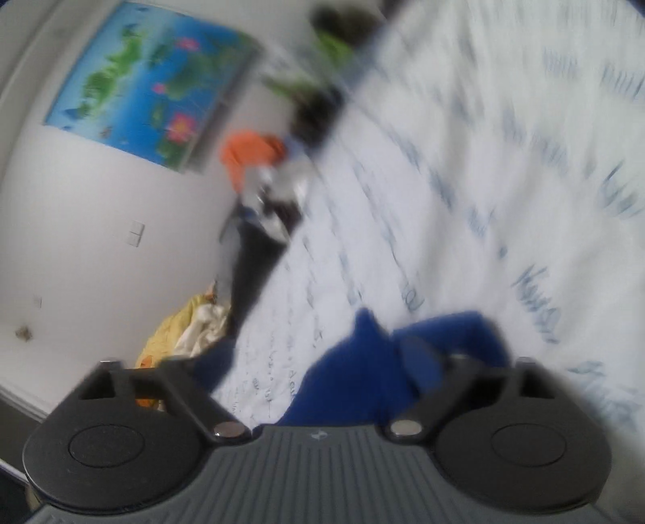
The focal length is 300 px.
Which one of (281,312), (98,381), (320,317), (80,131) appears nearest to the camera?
(98,381)

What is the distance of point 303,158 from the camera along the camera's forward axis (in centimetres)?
64.3

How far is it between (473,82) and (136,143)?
2258mm

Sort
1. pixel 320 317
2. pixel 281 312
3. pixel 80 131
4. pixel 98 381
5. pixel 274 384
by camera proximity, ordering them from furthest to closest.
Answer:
1. pixel 80 131
2. pixel 281 312
3. pixel 274 384
4. pixel 320 317
5. pixel 98 381

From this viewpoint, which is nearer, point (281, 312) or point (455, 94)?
point (455, 94)

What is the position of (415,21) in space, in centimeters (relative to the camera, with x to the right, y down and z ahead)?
(14.8, -38.7, 32.6)

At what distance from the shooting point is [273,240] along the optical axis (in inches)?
27.11

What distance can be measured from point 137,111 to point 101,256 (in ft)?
3.64

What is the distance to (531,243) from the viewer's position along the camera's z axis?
13.1 cm

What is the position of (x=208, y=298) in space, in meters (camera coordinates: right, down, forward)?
(-0.398, 0.093, 1.026)

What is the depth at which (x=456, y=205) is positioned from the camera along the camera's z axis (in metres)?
0.19

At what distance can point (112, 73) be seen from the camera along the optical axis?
1.54 m

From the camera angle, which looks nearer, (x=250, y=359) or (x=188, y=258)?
(x=250, y=359)

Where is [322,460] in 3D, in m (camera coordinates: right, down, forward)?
(0.001, 0.035, 0.049)

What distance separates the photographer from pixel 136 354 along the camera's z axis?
1997 mm

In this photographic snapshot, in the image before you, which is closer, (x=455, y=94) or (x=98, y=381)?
(x=98, y=381)

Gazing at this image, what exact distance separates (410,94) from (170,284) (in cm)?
213.0

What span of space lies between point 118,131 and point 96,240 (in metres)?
0.82

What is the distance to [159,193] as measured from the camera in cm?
189.0

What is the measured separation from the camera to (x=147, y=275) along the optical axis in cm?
196.2

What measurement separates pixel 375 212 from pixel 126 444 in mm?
291

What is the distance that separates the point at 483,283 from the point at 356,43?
89.81 inches

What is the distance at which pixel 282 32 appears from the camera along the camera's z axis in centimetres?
186.1
